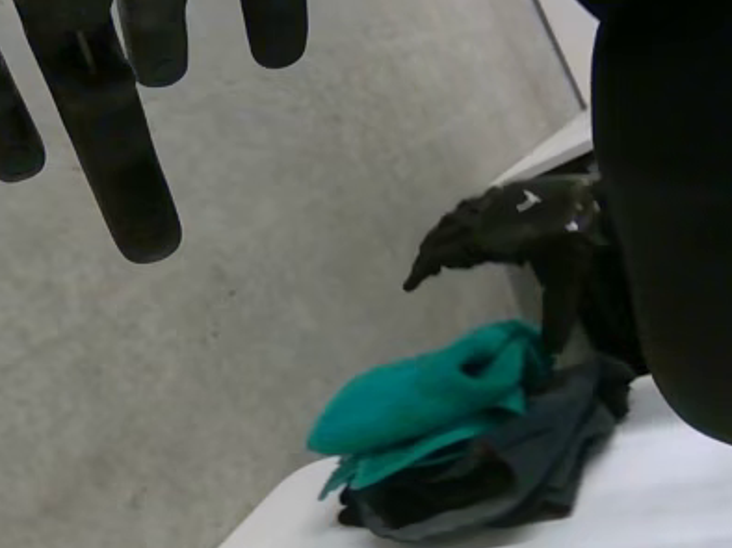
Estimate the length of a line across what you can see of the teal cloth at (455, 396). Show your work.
Physical size ≈ 21.9 cm
Opposite edges: (314, 450), (549, 361)
Apparent size = √((549 − 314)² + (450 − 361)²) = 251 px
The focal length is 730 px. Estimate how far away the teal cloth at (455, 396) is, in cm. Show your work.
Distance = focal length × physical size / apparent size = 730 × 21.9 / 251 = 63.7 cm
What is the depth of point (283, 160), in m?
1.162
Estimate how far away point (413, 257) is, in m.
1.369
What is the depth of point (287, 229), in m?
1.122
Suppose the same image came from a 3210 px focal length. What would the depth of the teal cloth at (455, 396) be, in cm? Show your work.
Distance = focal length × physical size / apparent size = 3210 × 21.9 / 251 = 280.1 cm
